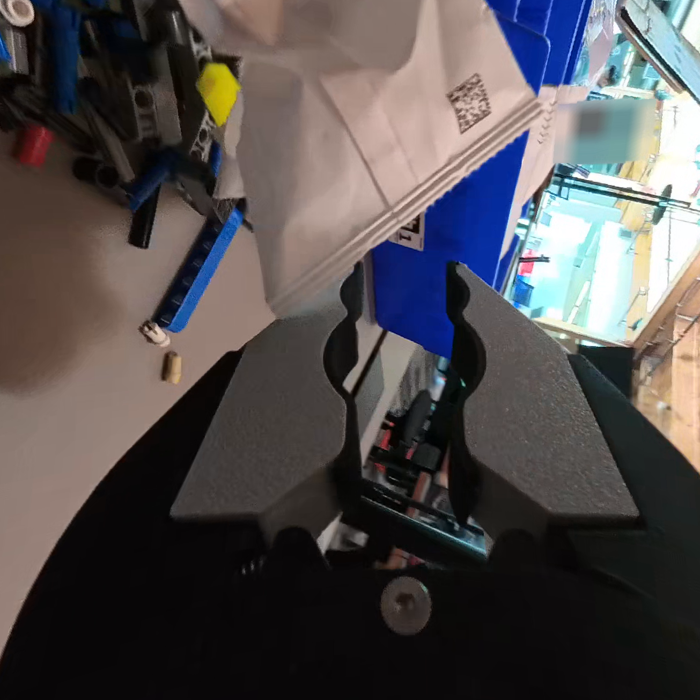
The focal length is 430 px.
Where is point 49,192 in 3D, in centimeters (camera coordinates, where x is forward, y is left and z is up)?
(12.1, 7.8, 4.2)

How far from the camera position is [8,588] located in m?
0.16

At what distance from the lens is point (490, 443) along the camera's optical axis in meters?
0.07

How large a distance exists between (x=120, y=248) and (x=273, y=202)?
2.87 inches

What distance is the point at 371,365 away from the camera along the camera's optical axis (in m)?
0.45

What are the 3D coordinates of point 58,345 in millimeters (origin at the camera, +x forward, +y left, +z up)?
(141, 85, 3)

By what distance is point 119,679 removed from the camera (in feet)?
0.17

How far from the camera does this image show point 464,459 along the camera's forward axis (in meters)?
0.07

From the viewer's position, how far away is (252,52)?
0.09 metres

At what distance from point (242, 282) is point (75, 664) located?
16.9 cm

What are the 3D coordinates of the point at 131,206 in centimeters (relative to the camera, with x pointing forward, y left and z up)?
(13.9, 6.6, 4.5)

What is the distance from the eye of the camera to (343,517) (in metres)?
0.75

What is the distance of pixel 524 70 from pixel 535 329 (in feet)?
0.52

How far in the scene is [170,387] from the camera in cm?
19.3

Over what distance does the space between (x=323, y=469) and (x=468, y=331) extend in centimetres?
4.7

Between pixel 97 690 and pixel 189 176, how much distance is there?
0.409 ft

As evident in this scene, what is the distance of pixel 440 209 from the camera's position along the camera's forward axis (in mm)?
275

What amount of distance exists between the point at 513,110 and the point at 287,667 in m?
0.12
